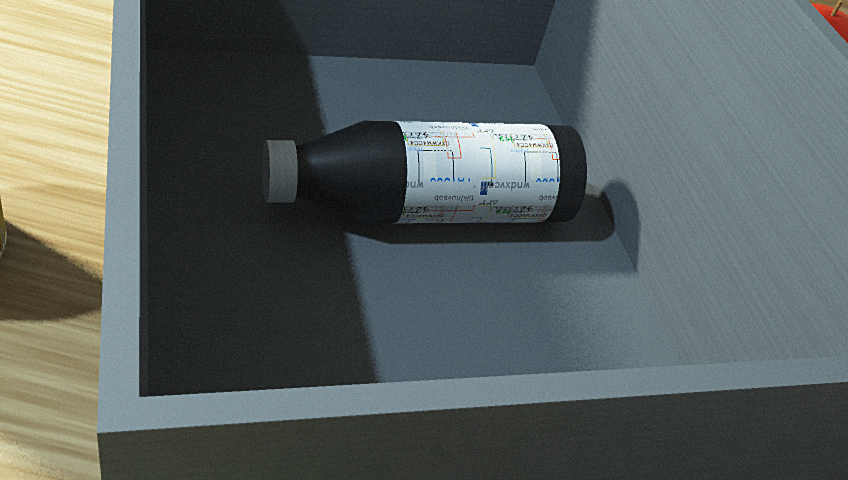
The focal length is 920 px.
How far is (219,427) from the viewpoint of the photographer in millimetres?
176

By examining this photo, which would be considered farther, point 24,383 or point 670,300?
point 670,300

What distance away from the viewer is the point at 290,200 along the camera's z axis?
44.1 centimetres

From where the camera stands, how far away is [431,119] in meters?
0.541

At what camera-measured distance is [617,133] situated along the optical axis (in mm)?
498

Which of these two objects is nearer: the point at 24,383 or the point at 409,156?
the point at 24,383

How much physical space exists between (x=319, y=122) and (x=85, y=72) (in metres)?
0.134

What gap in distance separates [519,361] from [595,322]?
5.1 centimetres

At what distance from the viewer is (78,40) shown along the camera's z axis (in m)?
0.534

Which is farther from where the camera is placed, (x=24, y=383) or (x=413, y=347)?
(x=413, y=347)

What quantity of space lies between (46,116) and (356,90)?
0.173 m

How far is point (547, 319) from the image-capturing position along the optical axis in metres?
0.444

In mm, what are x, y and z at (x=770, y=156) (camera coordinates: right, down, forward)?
(142, -34, 375)

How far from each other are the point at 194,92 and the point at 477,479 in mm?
362

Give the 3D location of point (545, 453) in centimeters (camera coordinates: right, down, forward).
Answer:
(2.8, 4.9, 21.1)

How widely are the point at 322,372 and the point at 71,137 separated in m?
0.194

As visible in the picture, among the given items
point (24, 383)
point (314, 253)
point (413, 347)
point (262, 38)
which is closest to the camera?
point (24, 383)

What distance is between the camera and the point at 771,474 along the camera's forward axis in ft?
0.805

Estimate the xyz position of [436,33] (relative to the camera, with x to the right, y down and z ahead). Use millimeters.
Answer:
(8, -129, 571)

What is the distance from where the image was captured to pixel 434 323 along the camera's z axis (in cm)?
42.8

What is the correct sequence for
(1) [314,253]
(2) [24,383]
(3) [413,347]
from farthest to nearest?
1. (1) [314,253]
2. (3) [413,347]
3. (2) [24,383]

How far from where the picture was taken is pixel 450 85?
0.570 meters

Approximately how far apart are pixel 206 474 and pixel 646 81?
34.7 cm
